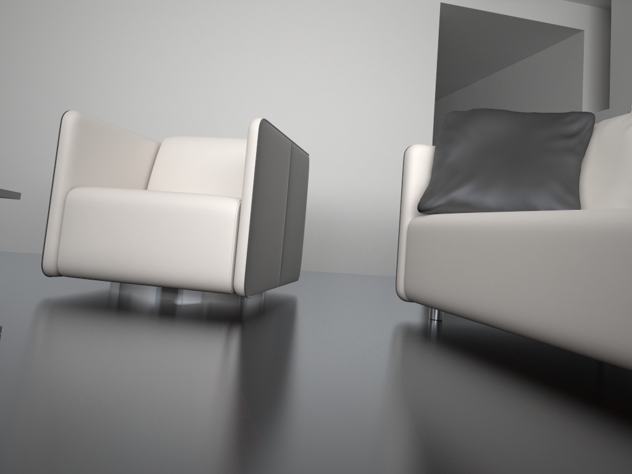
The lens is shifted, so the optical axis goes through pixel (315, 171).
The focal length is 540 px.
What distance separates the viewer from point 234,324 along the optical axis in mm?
1564

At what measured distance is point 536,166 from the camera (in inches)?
73.4

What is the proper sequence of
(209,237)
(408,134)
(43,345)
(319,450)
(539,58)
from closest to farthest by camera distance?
1. (319,450)
2. (43,345)
3. (209,237)
4. (408,134)
5. (539,58)

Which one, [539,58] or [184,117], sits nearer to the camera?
[184,117]

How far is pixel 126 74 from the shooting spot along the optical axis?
3.84 metres

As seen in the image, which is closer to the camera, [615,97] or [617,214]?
[617,214]

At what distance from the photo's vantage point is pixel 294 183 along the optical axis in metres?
2.36

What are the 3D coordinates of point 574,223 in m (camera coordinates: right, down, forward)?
(0.59, 0.12, 1.23)

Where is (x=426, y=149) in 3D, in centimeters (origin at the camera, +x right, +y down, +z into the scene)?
(43, -9, 211)

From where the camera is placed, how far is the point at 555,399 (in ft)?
3.41

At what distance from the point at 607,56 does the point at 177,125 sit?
3791 millimetres

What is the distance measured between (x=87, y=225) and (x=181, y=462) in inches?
56.0

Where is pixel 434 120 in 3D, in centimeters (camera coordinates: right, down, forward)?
(166, -72, 761)

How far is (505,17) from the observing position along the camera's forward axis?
4.70 meters

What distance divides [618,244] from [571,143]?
883mm

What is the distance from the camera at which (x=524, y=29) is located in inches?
194

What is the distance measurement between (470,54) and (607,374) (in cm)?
479

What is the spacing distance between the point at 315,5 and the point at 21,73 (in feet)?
7.07

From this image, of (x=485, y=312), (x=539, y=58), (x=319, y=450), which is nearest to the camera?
(x=319, y=450)

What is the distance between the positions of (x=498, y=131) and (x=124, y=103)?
2.73 metres

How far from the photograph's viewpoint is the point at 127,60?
3854 millimetres

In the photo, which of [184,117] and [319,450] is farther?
[184,117]

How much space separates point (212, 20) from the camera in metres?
4.03
